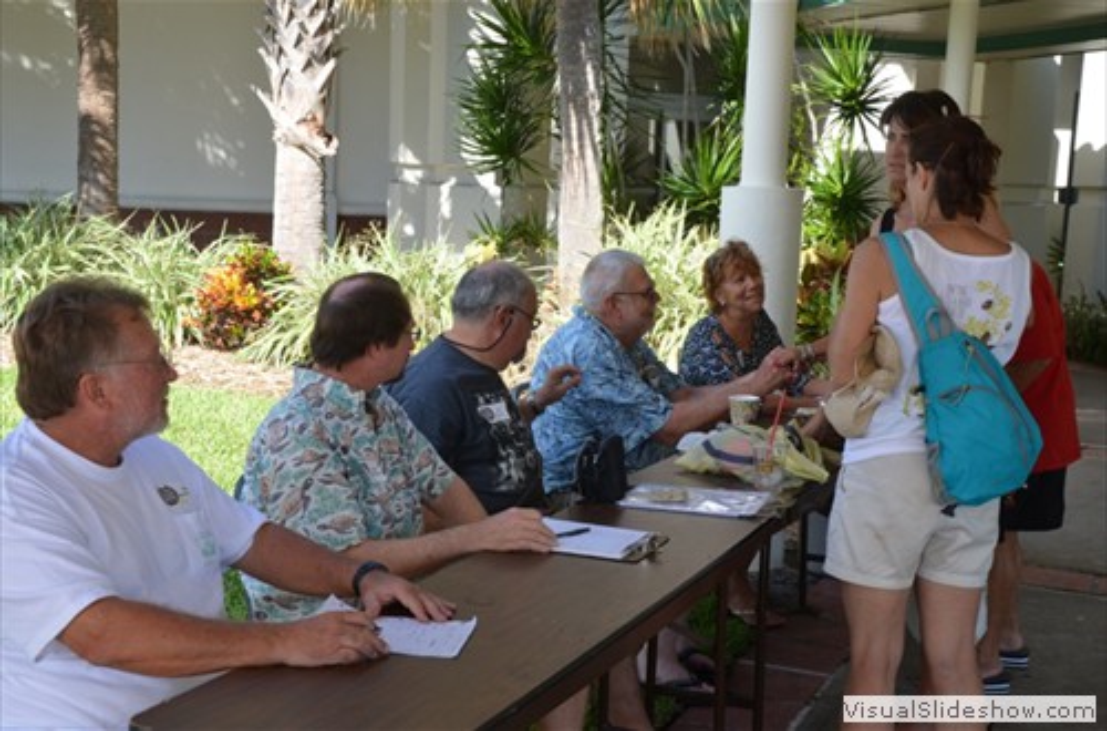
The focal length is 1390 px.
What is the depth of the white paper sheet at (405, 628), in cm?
268.2
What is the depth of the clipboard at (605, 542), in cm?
340.5
